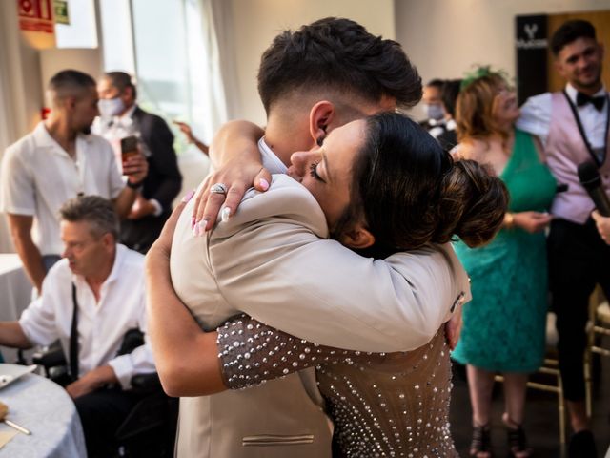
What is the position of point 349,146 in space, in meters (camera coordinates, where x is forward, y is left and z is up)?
(1.01, -0.06, 0.11)

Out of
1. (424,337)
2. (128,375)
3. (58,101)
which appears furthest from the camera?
(58,101)

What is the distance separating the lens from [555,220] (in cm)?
321

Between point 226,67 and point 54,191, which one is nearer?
point 54,191

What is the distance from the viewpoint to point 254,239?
0.95 m

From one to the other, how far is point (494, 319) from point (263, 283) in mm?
2488

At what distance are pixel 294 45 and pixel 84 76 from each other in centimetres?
300

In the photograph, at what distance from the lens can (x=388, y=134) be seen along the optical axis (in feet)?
3.25

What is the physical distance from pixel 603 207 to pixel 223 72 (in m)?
6.30

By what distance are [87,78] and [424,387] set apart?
10.7 feet

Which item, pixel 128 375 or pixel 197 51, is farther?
pixel 197 51

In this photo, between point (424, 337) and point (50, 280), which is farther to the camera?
point (50, 280)

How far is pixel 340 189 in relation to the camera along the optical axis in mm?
1018

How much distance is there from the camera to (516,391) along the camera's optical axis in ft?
11.0

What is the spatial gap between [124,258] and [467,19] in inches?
219

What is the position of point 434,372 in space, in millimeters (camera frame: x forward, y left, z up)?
(1109, -190, -211)

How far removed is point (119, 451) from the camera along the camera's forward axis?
2547mm

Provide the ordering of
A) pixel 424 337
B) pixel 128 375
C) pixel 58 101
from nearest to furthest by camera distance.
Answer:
pixel 424 337
pixel 128 375
pixel 58 101

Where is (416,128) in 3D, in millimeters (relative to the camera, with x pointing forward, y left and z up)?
(1021, -151, 136)

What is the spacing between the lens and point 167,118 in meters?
7.72

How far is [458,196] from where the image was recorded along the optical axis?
100cm

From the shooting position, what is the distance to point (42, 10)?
16.4 ft

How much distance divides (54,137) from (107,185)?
37cm
